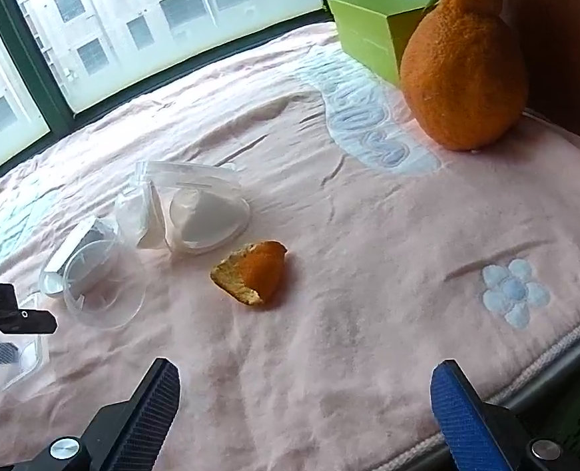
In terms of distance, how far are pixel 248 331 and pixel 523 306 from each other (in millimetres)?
162

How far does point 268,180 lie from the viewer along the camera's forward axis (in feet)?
1.185

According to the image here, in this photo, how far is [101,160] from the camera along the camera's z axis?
53.1 cm

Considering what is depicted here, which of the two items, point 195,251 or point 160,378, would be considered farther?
point 195,251

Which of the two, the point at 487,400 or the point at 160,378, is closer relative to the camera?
the point at 160,378

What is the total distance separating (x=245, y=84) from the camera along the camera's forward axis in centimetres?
57.0

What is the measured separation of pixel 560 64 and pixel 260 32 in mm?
619

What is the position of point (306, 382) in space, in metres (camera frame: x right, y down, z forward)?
(0.008, 0.076, 0.205)

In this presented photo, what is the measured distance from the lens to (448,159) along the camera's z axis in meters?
0.311

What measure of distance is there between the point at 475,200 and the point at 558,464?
0.762 feet

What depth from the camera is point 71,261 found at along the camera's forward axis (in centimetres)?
29.0

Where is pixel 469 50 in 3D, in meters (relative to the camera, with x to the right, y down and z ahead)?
(0.127, -0.134, 0.253)

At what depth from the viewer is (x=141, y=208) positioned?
29.6cm

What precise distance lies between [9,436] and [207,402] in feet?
0.584

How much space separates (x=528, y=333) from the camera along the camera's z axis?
0.185 meters

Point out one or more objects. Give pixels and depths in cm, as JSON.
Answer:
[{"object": "green box", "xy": [378, 21], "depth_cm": 38.6}, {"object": "peel", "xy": [253, 273], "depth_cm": 25.3}]

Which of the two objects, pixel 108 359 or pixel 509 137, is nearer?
pixel 108 359

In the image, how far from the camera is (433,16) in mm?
273
